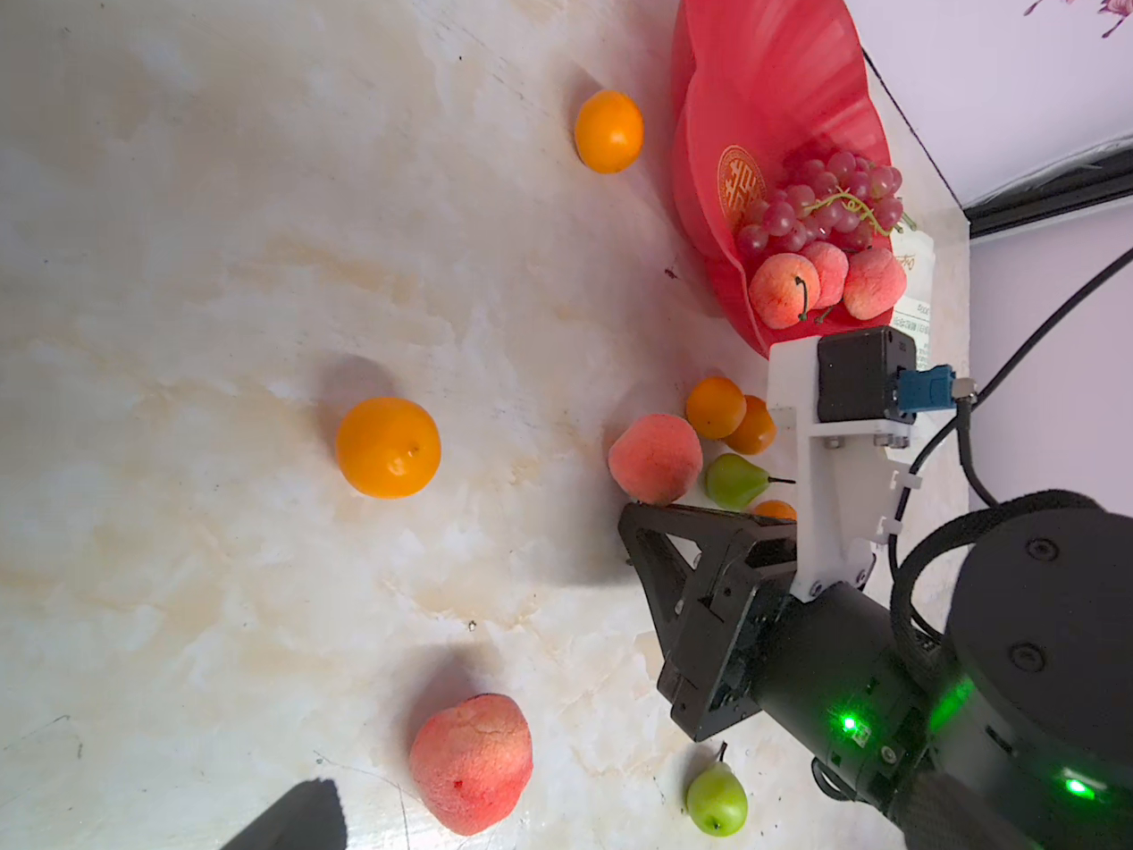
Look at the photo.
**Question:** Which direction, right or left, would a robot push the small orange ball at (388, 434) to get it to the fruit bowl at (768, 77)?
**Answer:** Right.

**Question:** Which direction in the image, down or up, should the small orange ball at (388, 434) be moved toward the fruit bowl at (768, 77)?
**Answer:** Up.

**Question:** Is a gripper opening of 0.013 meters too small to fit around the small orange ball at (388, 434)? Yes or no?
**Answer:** Yes.

